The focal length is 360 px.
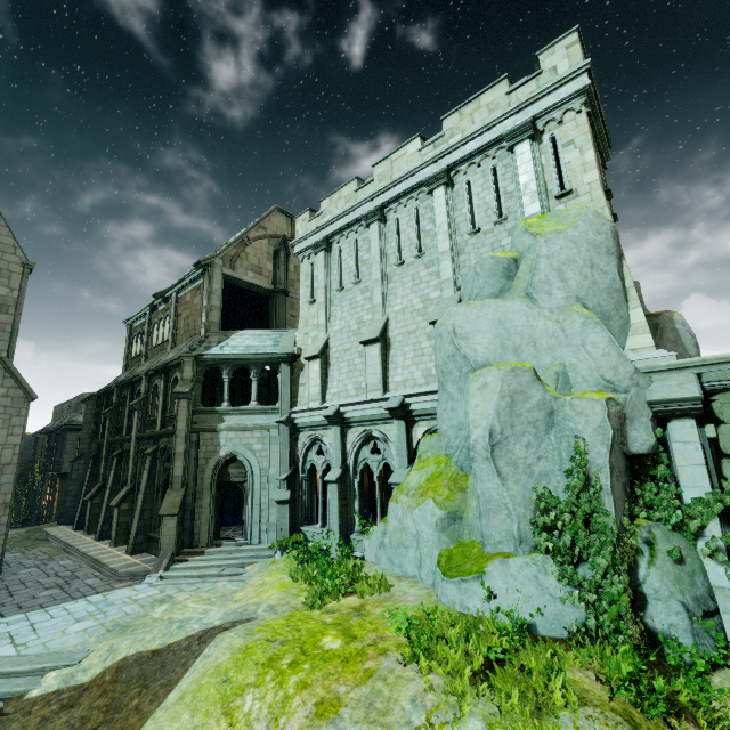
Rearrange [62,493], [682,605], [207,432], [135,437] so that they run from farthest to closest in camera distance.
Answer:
1. [62,493]
2. [135,437]
3. [207,432]
4. [682,605]

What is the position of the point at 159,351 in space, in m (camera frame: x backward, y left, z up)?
(-23.62, 13.33, 0.85)

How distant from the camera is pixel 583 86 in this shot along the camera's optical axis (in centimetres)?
1093

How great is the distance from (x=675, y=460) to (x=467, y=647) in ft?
19.3

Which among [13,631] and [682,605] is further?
[13,631]

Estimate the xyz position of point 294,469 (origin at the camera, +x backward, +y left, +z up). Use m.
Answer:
(-16.64, 3.20, -4.76)

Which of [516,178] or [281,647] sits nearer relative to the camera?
[281,647]

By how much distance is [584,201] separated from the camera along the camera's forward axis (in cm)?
1068

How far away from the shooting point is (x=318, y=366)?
1623 cm

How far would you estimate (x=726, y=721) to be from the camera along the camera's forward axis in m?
5.70

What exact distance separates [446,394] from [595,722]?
7.33 metres

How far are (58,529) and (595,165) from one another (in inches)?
1324

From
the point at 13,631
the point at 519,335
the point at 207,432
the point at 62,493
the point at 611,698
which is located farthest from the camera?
the point at 62,493

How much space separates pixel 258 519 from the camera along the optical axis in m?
16.3

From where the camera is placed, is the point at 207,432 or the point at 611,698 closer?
the point at 611,698

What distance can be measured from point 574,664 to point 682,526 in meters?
3.67

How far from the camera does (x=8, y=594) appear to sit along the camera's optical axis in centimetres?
1312

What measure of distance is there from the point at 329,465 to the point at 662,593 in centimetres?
1861

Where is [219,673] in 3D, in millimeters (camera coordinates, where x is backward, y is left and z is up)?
(-6777, 2700, -5729)

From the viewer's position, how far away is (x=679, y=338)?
11.7 meters

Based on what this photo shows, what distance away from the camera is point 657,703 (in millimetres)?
5605

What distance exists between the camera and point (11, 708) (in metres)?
7.38

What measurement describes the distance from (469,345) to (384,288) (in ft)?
20.1
